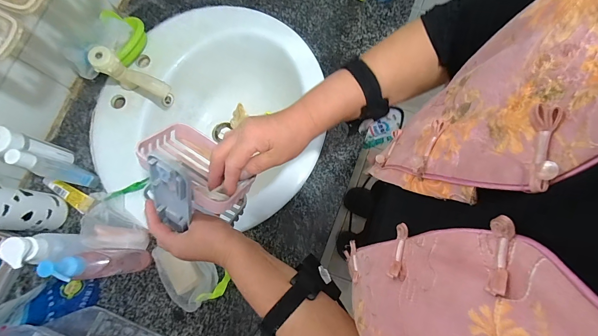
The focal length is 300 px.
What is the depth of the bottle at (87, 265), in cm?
46.1
